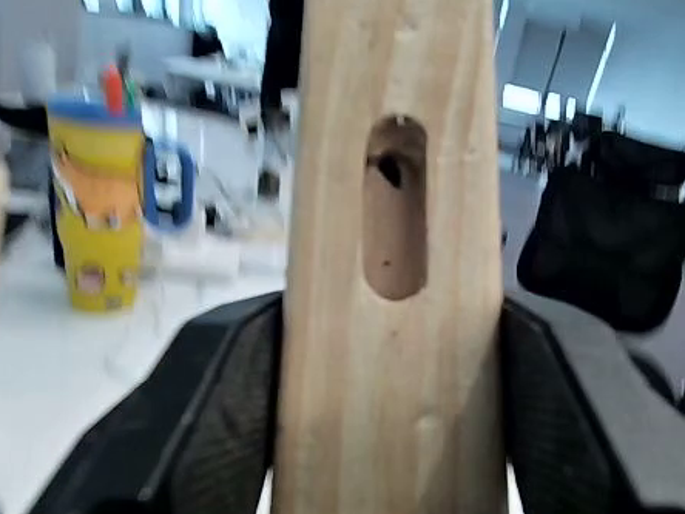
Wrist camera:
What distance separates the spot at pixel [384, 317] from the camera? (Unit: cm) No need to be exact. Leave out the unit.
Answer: 8
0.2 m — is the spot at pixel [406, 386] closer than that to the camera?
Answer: yes
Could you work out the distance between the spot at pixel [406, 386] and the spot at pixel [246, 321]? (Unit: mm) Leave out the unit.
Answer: 29
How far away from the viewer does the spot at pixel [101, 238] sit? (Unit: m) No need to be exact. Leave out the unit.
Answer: 0.51
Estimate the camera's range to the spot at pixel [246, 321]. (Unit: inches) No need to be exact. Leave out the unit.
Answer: 3
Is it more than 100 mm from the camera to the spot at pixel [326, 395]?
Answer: no
